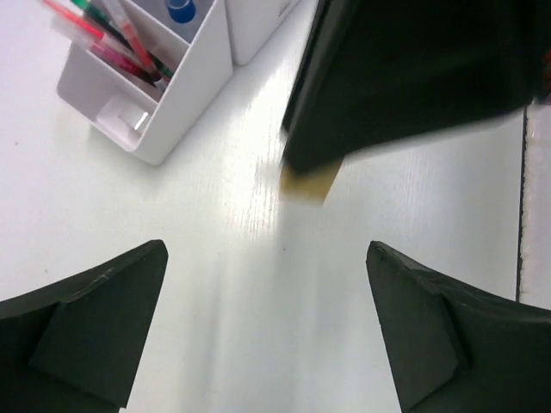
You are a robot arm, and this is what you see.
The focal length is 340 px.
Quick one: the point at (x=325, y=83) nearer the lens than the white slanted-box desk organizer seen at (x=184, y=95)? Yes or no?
yes
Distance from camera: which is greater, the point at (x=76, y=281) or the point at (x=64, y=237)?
point at (x=64, y=237)
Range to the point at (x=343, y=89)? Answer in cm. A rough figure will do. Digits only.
11
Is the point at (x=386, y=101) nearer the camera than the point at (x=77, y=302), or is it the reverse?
point at (x=77, y=302)
